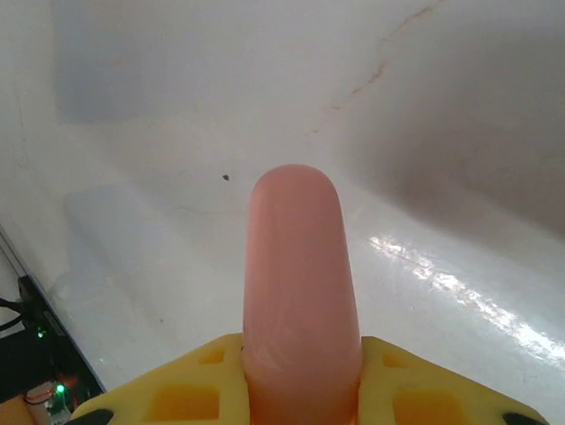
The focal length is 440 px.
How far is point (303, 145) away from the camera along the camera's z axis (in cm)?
15.4

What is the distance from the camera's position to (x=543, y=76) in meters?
0.095

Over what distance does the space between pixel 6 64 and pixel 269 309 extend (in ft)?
1.381

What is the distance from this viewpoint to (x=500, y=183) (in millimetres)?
108

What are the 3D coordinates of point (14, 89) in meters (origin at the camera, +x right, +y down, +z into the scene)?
(-0.237, -0.108, 0.392)

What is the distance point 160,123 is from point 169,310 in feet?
0.376

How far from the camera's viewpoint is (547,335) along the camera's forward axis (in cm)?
10.9

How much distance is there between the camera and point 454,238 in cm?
12.1

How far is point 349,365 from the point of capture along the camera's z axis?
0.242ft

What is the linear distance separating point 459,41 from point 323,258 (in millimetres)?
67

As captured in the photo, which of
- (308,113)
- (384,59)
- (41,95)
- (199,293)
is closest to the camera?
(384,59)

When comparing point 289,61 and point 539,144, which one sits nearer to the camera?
point 539,144

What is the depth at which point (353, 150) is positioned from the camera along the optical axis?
13.9cm

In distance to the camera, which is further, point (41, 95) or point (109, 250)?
point (41, 95)

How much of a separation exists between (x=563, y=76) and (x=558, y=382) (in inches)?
2.99

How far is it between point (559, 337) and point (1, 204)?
0.610m

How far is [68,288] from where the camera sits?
0.423 m

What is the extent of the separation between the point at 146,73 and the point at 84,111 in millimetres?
92

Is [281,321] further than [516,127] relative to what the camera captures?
No

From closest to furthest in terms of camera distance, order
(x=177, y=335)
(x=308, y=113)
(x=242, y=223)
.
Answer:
(x=308, y=113)
(x=242, y=223)
(x=177, y=335)

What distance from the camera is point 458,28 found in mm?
106

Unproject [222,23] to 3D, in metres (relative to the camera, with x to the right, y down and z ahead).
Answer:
(-0.023, -0.073, 0.169)

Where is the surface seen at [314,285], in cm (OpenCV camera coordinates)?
(0.6, 1.3, 7.9)
